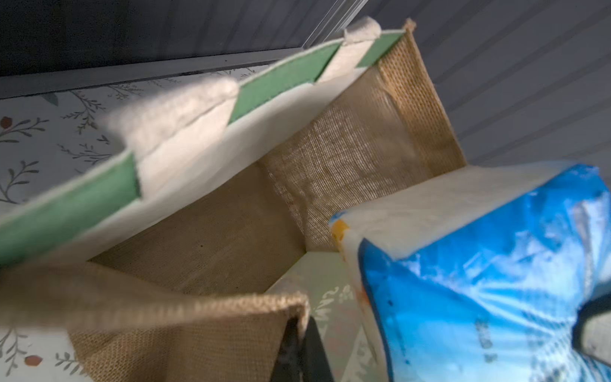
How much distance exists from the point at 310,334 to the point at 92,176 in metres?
0.076

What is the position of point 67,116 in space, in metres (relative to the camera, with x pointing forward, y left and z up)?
(0.245, 0.240, 0.070)

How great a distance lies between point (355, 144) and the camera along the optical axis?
0.208 m

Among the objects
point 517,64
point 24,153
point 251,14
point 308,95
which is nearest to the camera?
point 308,95

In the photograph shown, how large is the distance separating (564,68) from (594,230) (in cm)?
48.8

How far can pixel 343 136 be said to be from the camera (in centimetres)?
21.0

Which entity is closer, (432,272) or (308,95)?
(432,272)

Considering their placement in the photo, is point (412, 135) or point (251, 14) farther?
point (251, 14)

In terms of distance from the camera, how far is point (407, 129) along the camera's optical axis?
176 millimetres

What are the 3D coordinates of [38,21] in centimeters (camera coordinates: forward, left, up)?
(21.4, 23.6, 14.0)

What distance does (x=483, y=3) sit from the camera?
16.73 inches

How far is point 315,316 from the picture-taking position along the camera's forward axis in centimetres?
22.6

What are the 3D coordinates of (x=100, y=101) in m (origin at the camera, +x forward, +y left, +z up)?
(0.269, 0.225, 0.092)

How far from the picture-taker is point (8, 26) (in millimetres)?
203

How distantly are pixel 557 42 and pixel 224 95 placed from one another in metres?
0.560

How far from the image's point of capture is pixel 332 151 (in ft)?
0.743

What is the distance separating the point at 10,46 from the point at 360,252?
0.342 meters

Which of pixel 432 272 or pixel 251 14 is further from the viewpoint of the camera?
pixel 251 14

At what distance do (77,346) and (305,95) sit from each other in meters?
0.248

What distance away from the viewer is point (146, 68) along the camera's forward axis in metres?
0.318

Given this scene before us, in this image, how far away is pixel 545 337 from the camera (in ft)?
0.293

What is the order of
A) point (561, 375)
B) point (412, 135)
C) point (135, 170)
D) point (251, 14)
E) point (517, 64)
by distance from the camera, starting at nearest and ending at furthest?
1. point (135, 170)
2. point (561, 375)
3. point (412, 135)
4. point (251, 14)
5. point (517, 64)

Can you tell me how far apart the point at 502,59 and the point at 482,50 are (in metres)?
0.036
